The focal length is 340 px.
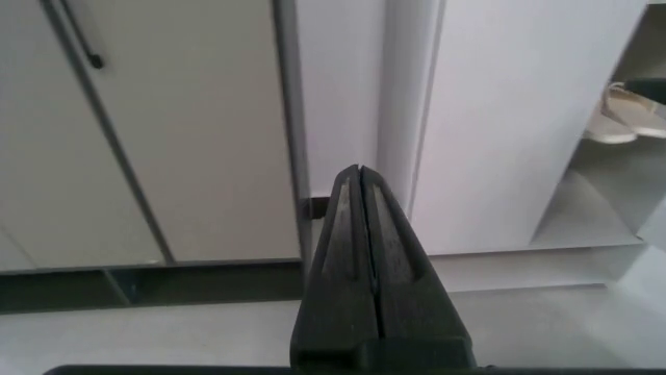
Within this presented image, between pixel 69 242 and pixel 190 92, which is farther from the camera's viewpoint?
pixel 69 242

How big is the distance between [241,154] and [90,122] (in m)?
0.21

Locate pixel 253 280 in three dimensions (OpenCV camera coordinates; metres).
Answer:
(-0.180, 0.202, 0.783)

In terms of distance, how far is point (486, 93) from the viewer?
478mm

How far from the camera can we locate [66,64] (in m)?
0.42

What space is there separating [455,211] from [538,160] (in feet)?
0.52

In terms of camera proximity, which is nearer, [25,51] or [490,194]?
[25,51]

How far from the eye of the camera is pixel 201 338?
71.0 cm

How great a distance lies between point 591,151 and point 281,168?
75.2 centimetres

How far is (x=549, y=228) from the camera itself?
0.73m

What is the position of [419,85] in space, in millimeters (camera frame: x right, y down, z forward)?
(123, -149, 476)

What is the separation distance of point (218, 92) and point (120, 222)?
317 millimetres

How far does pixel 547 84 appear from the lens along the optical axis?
0.47 meters

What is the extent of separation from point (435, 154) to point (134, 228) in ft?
1.76

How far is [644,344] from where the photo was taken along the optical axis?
69.5 cm

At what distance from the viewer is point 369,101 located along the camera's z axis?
2.552ft

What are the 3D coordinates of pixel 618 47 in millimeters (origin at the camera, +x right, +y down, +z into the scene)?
(381, -193, 448)

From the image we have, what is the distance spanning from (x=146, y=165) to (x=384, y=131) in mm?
466

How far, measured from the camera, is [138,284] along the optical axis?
0.77 meters

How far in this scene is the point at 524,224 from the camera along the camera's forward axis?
651 mm

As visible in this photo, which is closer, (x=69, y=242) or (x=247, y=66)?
(x=247, y=66)
